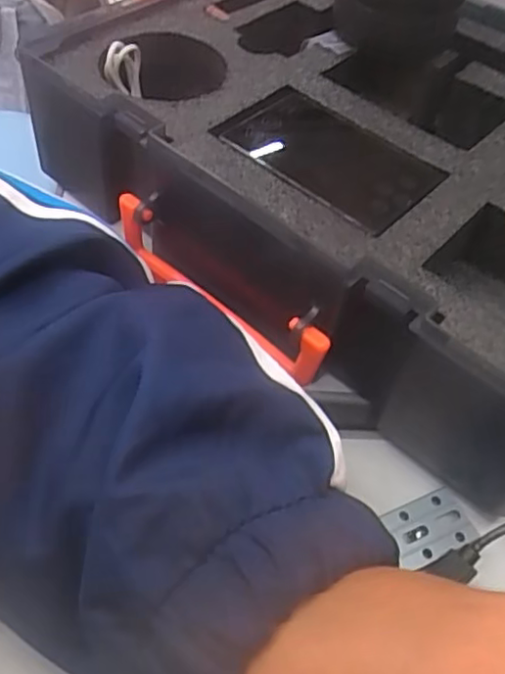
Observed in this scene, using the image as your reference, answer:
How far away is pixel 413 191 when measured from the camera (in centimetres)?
27.3

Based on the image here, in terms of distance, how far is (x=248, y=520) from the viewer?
169mm

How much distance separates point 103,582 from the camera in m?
0.162

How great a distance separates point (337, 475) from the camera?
19.0cm

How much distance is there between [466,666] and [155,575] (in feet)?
0.247

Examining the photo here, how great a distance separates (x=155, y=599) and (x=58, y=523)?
41 mm

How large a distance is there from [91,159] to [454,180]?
17.2 cm

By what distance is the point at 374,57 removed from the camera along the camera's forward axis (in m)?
0.342

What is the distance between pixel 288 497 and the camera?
18.1 cm

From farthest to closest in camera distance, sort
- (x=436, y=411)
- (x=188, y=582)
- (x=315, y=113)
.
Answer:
(x=315, y=113) → (x=436, y=411) → (x=188, y=582)

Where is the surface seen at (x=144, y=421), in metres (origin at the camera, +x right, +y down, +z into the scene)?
(-0.029, 0.023, 0.173)

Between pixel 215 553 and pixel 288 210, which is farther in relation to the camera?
pixel 288 210

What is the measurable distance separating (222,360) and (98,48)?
204 mm

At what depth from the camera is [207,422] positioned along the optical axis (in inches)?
7.17

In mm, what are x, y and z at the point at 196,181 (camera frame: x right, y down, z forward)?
(-23, -63, 259)

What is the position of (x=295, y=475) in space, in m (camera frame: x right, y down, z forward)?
(0.012, 0.040, 0.187)

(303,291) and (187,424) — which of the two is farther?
(303,291)

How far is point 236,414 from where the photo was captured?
18.6 cm

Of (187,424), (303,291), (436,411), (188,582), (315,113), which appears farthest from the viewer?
(315,113)

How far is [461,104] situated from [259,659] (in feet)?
1.007

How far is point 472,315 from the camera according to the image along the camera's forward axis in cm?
23.2

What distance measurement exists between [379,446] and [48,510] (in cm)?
15.2

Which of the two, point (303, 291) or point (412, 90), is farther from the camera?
point (412, 90)
